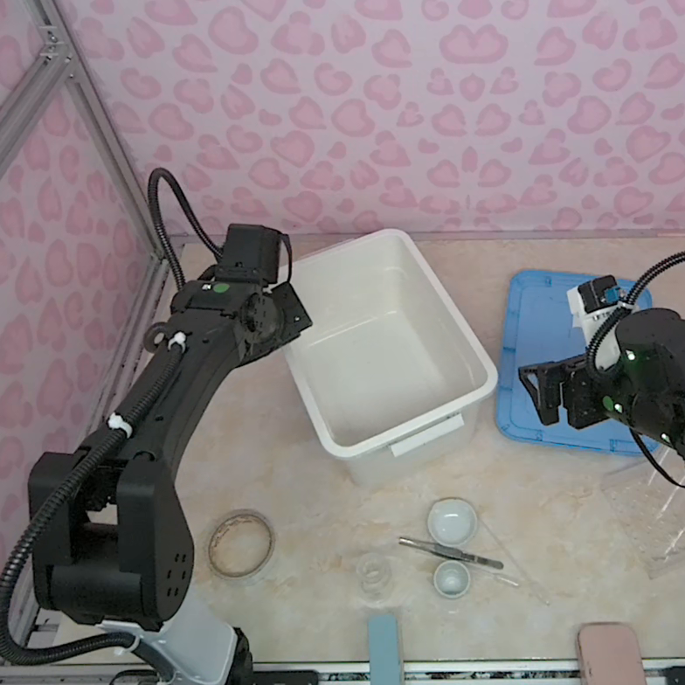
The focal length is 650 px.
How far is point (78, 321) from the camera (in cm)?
102.8
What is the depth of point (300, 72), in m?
1.01
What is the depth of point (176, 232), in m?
1.26
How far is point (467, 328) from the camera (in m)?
0.88
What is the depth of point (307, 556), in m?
0.86
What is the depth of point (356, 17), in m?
0.95
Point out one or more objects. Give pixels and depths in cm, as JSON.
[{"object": "glass stirring rod", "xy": [494, 534], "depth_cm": 88.0}, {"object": "small white ceramic dish", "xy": [452, 578], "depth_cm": 83.2}]
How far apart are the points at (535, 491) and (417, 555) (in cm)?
18.7
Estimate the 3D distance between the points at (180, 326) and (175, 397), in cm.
9.3
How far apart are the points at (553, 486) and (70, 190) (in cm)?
84.8
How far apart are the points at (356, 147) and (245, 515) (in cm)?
60.9
